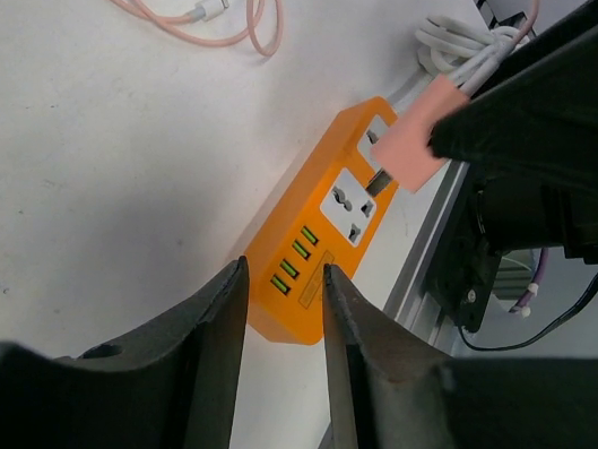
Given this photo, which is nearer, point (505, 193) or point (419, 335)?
point (419, 335)

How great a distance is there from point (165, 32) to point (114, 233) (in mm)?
107

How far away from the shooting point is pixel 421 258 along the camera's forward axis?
0.332 metres

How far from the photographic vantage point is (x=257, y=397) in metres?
0.232

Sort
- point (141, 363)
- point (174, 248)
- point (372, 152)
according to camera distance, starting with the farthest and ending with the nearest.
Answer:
1. point (174, 248)
2. point (372, 152)
3. point (141, 363)

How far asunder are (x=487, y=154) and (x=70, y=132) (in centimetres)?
17.1

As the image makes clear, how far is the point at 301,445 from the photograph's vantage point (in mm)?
246

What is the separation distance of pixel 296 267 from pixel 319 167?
0.207 feet

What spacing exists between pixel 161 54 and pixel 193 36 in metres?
0.023

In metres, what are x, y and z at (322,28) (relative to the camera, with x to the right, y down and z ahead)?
(0.016, -0.133, 0.299)

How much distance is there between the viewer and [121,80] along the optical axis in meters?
0.208

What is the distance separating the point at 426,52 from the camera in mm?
353

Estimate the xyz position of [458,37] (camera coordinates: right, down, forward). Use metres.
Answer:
(0.127, -0.149, 0.347)

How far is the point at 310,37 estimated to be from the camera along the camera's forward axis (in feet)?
0.954

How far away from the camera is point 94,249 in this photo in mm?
191

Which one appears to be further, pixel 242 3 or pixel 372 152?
pixel 242 3

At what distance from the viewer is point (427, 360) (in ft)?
0.233

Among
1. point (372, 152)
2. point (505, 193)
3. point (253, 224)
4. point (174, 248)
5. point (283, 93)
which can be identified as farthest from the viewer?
point (505, 193)

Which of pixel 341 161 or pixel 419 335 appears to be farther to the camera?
pixel 419 335

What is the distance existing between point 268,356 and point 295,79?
16.7 cm

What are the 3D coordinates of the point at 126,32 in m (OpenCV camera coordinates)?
(-0.084, -0.093, 0.212)

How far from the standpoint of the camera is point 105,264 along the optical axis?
0.193 metres

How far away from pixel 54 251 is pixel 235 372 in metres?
0.101
